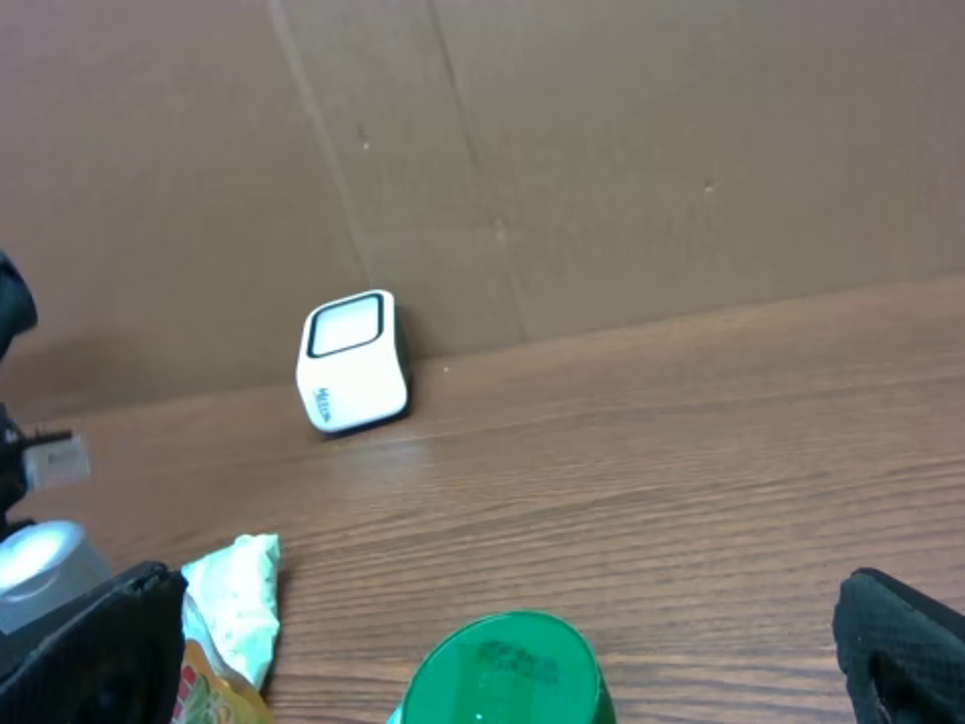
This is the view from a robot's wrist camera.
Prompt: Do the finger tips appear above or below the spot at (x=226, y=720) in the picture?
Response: Above

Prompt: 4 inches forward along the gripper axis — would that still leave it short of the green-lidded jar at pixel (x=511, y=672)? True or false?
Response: False

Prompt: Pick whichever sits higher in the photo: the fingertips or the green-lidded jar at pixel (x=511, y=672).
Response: The fingertips

